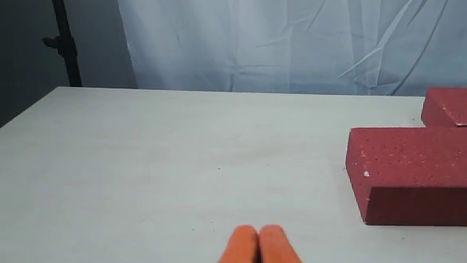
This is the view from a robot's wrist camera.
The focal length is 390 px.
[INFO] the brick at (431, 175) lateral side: Right.
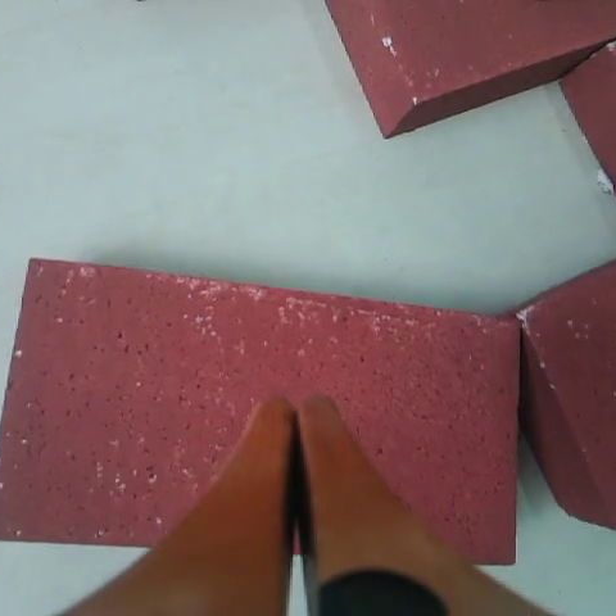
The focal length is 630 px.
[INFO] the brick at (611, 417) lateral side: Right.
